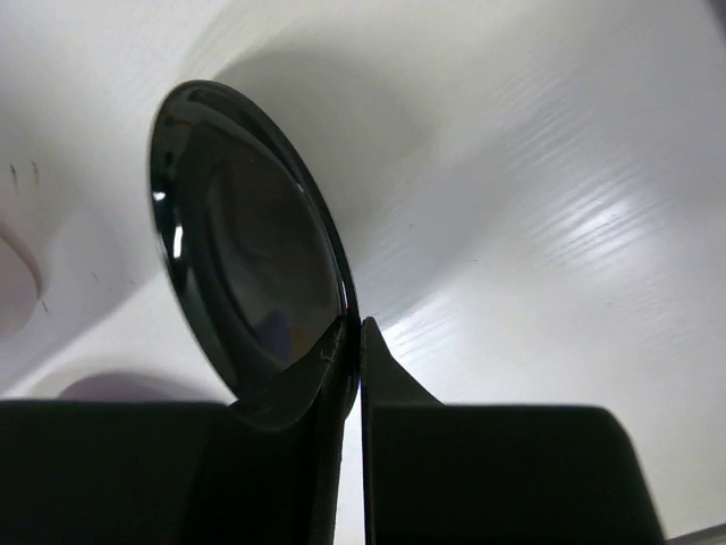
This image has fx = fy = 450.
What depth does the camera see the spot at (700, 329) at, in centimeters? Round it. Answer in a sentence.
In camera coordinates, the spot at (700, 329) has a depth of 21 cm.
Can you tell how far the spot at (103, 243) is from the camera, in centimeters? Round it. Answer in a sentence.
From the viewpoint of this photo, the spot at (103, 243) is 24 cm away.
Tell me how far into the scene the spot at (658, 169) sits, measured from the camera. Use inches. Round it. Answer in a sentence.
The spot at (658, 169) lies at roughly 7 in from the camera.
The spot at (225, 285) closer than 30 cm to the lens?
Yep
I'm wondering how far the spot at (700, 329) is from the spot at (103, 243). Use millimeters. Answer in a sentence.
A straight line from the spot at (103, 243) to the spot at (700, 329) would be 307 mm long.
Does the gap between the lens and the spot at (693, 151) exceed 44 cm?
Nope
